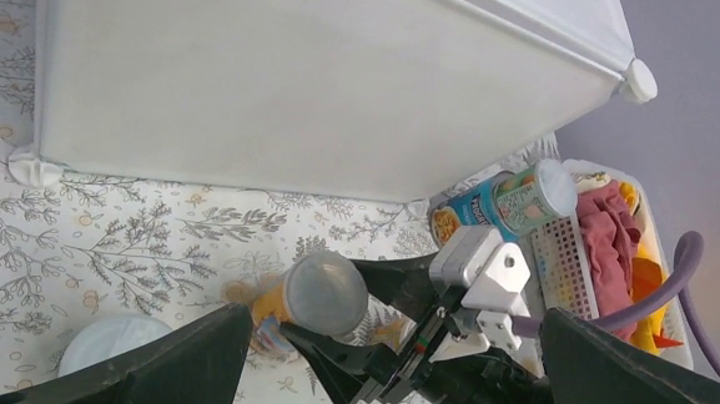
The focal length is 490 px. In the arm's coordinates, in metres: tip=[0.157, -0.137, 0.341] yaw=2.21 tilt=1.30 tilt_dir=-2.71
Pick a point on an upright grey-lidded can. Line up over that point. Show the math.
Upright grey-lidded can: pixel (322, 297)
Going straight down, the gripper lands at: (149, 389)
Error right in the picture ≈ 0.077 m
Error up in the picture ≈ 0.060 m
Picture right, in the arm's axes = (cos(yaw), sin(yaw)) = (cos(2.21), sin(2.21)) = (-0.597, 0.803)
Picture up, in the arm's axes = (-sin(yaw), cos(yaw)) = (-0.803, -0.597)
Move = error right · picture right + error up · picture up = 0.077 · (-0.597, 0.803) + 0.060 · (-0.803, -0.597) = (-0.094, 0.026) m
New position = tip + move = (0.157, -0.137) + (-0.094, 0.026) = (0.063, -0.111) m
Length of the move = √((-0.094)² + 0.026²) = 0.098 m
Lined up to begin with (within 0.02 m)? 0.098 ≥ 0.02, so no
